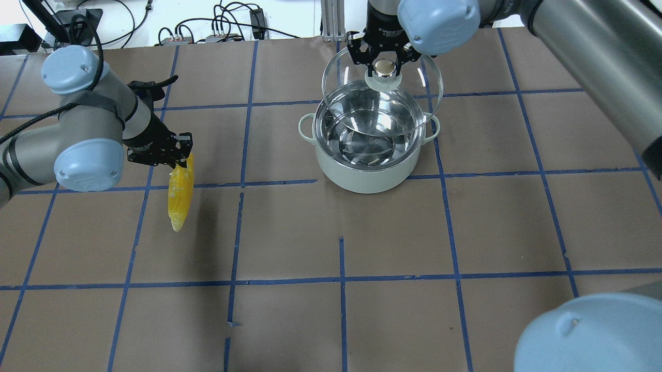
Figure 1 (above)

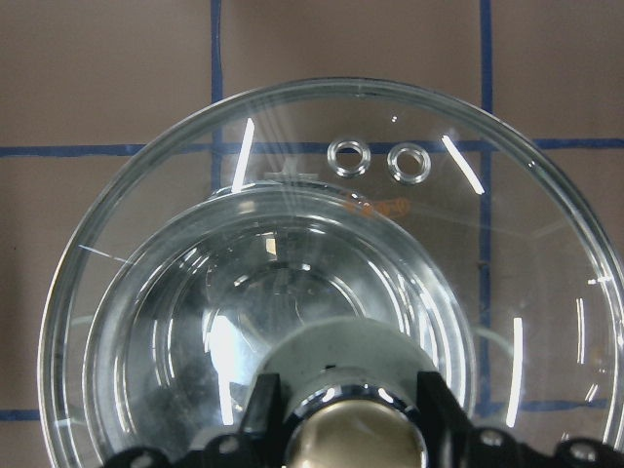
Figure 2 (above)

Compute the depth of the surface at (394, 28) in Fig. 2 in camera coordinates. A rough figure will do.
401 millimeters

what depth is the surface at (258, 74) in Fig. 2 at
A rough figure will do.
402 millimeters

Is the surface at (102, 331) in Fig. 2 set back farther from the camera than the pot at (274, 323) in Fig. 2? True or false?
false

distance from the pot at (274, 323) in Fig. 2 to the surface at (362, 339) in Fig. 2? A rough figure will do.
142 millimeters

